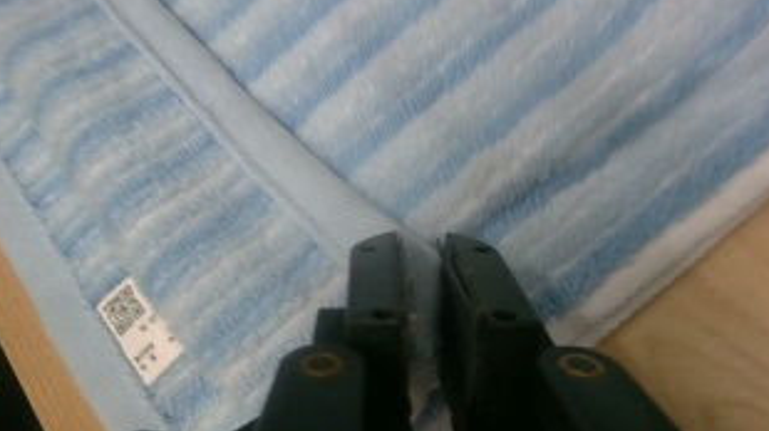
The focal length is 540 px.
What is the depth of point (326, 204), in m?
0.12
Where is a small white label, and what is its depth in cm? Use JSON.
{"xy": [137, 325], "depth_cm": 12.7}
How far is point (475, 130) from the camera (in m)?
0.11
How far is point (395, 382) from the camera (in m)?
0.08
